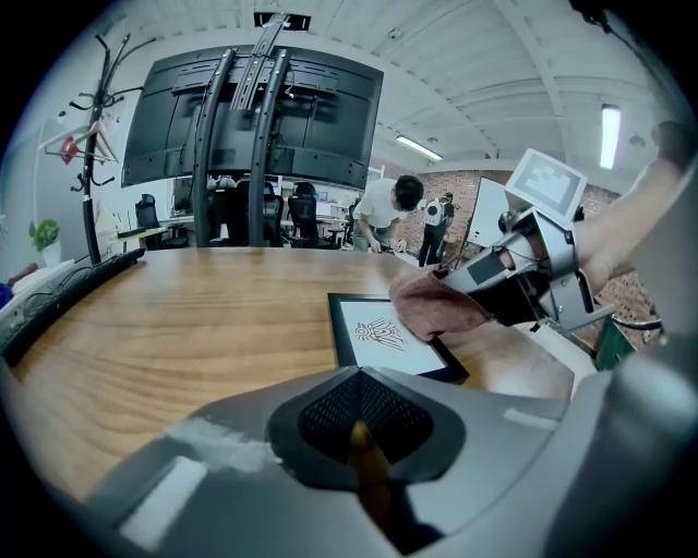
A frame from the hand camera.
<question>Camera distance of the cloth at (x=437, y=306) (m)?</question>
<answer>About 0.151 metres.</answer>
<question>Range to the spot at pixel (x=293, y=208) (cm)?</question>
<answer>Depth: 174.4 centimetres.</answer>
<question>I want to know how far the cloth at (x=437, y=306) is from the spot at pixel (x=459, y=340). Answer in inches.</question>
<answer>Roughly 2.9 inches.</answer>
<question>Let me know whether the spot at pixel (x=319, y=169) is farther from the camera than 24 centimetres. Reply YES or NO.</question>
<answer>YES</answer>
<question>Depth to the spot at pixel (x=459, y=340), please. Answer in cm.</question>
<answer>Close to 17.7 centimetres.</answer>
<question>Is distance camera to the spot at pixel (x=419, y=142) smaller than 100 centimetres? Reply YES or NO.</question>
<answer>NO</answer>
